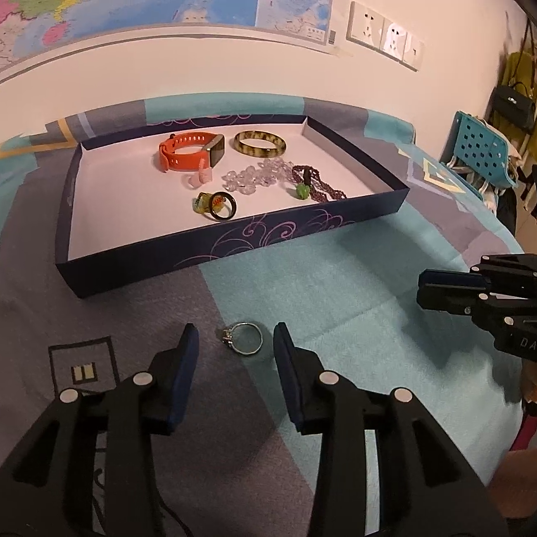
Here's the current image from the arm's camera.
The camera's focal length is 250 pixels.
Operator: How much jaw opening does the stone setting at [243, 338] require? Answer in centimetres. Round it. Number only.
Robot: 2
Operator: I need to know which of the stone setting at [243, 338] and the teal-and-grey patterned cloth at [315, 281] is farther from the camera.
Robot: teal-and-grey patterned cloth
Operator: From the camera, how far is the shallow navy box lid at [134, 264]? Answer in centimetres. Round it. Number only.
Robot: 13
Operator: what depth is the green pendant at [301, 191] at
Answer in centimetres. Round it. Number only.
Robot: 21
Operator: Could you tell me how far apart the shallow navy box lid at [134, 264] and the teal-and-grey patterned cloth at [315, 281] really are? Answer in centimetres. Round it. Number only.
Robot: 11
